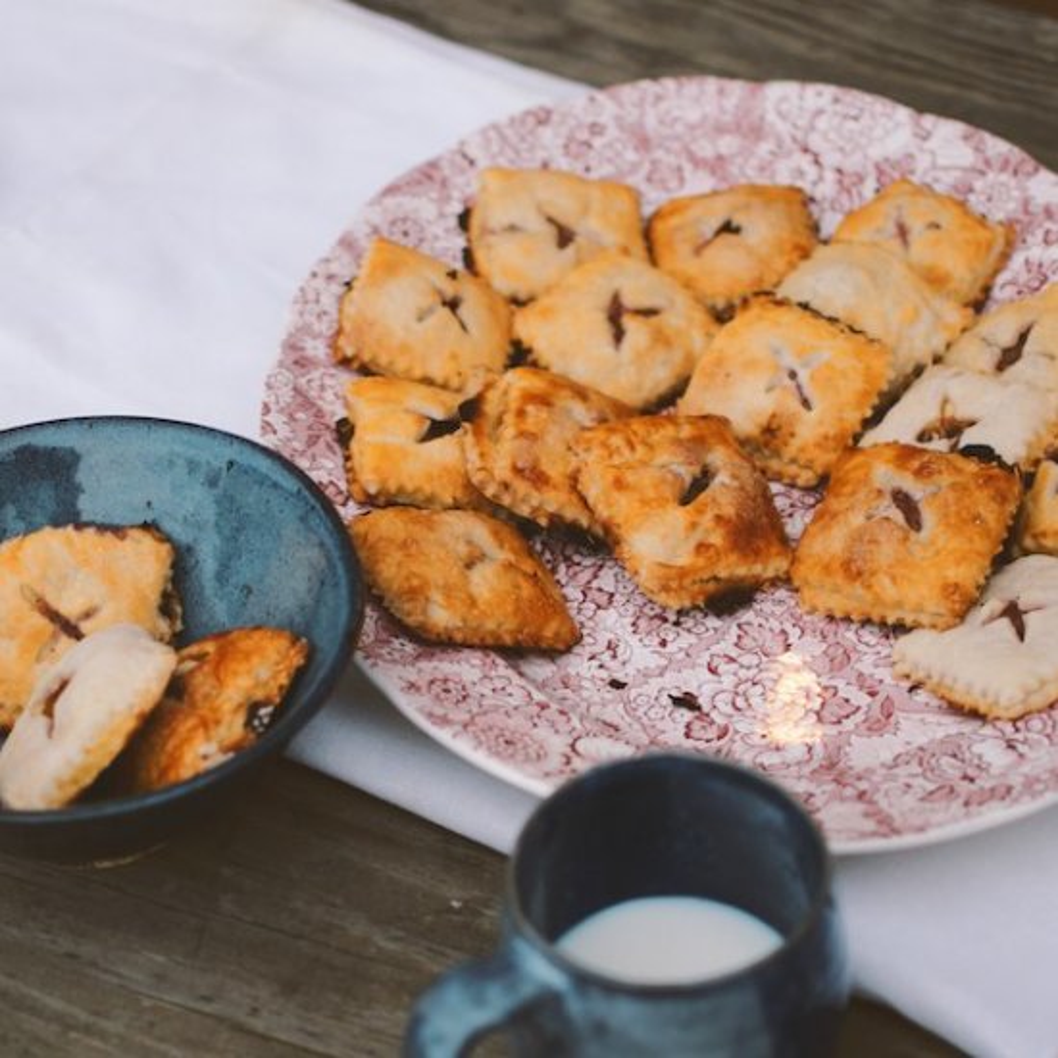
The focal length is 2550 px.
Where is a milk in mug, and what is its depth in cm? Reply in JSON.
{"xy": [668, 939], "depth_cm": 64.9}
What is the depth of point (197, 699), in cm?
73.0
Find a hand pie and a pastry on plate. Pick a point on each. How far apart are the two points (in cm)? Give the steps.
Hand pie: pixel (462, 579), depth ≈ 81.9 cm
Pastry on plate: pixel (905, 535), depth ≈ 84.1 cm
Gap in the image plane ≈ 14.6 cm
Depth gap = 84.1 - 81.9 = 2.2 cm
Straight-line distance = sqrt(gap in the image plane^2 + depth gap^2) = sqrt(14.6^2 + 2.2^2) = 14.8 cm
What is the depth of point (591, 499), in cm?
86.2
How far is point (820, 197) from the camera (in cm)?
103.1
